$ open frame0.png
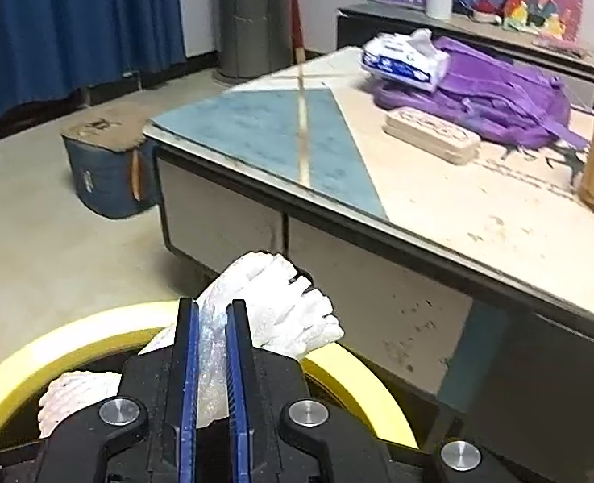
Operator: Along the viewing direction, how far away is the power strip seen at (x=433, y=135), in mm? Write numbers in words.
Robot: seven hundred thirty millimetres
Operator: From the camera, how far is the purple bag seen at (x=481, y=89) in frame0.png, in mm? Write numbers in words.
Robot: eight hundred forty-five millimetres
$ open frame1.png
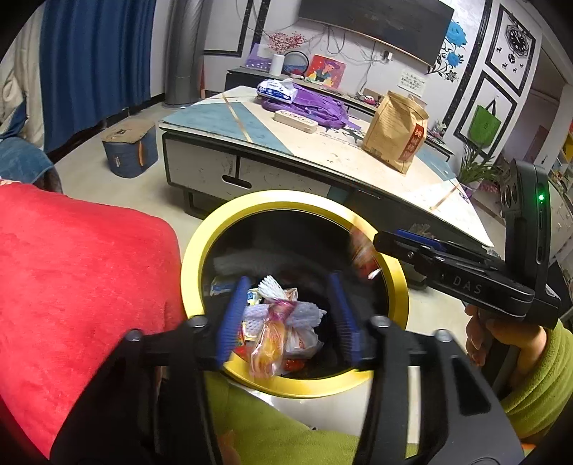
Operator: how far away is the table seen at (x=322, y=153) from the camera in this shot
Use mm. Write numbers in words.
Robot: six hundred twenty-six millimetres
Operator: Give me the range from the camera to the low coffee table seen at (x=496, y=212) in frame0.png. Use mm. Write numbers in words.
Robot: six hundred eleven millimetres
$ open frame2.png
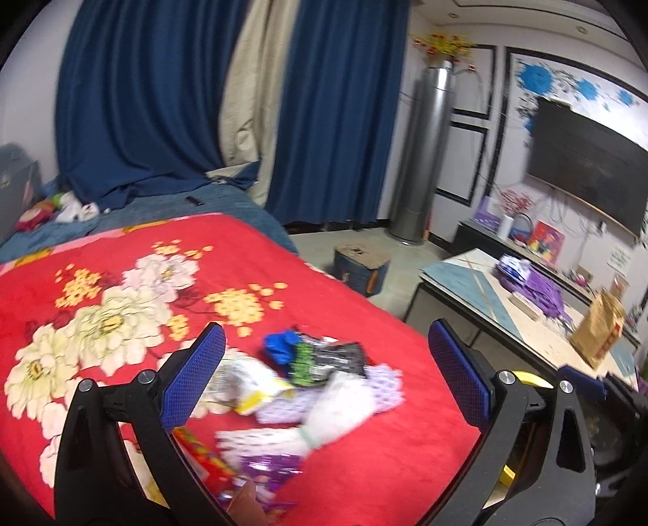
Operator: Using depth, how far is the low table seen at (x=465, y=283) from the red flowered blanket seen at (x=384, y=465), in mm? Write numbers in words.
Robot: eight hundred seventy-one millimetres
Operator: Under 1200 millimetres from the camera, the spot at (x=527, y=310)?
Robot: yes
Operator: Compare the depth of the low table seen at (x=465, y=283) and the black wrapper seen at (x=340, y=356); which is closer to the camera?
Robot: the black wrapper
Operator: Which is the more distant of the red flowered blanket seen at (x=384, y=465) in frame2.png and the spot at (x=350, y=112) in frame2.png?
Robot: the spot at (x=350, y=112) in frame2.png
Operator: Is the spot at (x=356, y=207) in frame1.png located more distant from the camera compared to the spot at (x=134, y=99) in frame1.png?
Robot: no
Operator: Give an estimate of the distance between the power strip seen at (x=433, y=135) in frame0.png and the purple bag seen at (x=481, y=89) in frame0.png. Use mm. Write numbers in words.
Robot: two hundred twelve millimetres
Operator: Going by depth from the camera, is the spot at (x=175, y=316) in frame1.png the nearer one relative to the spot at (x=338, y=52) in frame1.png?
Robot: yes
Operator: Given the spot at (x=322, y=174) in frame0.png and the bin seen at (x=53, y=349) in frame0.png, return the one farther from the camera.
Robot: the spot at (x=322, y=174) in frame0.png
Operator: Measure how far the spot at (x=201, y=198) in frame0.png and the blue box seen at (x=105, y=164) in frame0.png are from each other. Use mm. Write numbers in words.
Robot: five hundred fifty-seven millimetres
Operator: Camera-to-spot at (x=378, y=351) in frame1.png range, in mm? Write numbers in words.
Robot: sixty-three millimetres
